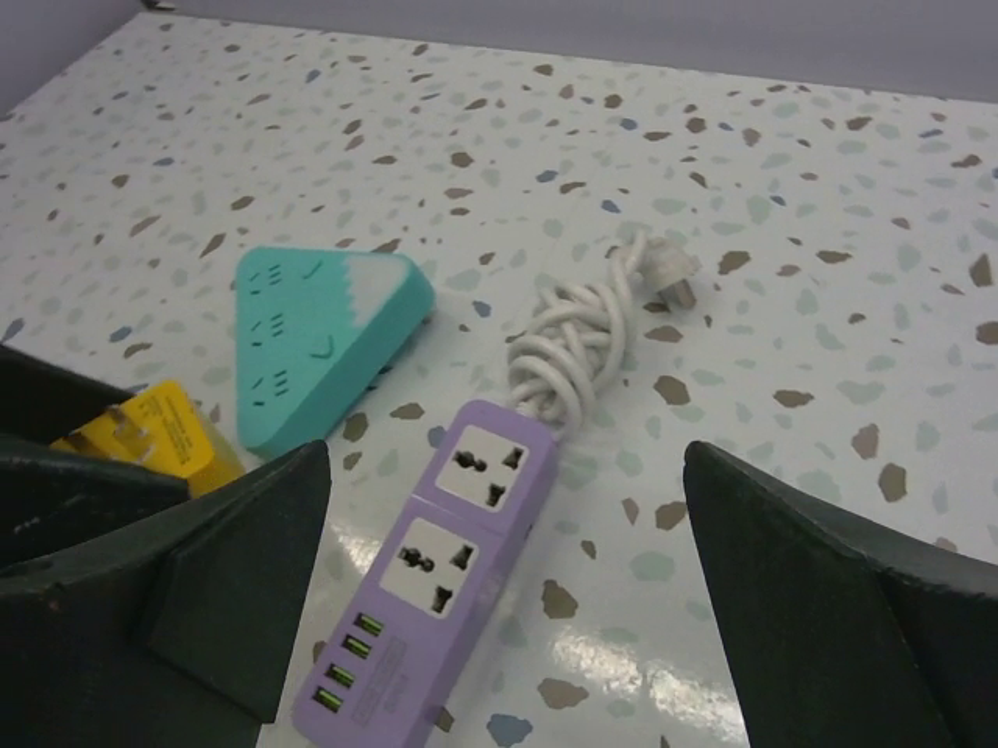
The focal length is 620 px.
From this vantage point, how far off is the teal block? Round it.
34 centimetres.

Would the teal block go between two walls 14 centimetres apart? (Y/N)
Y.

